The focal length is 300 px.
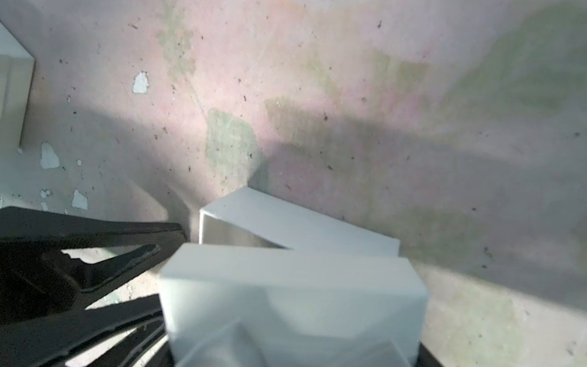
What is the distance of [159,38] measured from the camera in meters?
0.143

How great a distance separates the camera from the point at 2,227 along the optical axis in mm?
121

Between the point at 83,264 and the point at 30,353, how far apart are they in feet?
0.202

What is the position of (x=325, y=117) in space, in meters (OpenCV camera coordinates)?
(0.013, -0.025, 0.122)

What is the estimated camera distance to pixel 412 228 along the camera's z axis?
0.120 meters

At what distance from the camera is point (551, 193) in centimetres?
10.2

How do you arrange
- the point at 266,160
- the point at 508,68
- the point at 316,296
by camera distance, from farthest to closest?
the point at 266,160 → the point at 508,68 → the point at 316,296

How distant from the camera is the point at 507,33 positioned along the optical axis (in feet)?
0.315

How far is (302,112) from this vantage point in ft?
0.412

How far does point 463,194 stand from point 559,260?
3.5 cm

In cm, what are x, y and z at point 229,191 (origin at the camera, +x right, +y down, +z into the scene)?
(-3.2, 0.4, 14.8)

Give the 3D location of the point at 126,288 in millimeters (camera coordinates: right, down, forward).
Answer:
(-110, 64, 195)

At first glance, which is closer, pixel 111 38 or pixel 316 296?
pixel 316 296

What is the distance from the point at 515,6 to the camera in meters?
0.094

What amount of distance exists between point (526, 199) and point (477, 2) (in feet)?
0.204

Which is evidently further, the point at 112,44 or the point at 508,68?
the point at 112,44

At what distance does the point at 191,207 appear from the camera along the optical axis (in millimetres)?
159

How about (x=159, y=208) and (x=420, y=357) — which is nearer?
(x=420, y=357)

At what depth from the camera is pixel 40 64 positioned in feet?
0.584

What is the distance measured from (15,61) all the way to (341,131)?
0.192 metres

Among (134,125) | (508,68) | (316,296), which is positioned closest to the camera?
(316,296)

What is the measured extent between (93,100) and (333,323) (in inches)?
6.86

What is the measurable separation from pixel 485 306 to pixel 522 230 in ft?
0.101
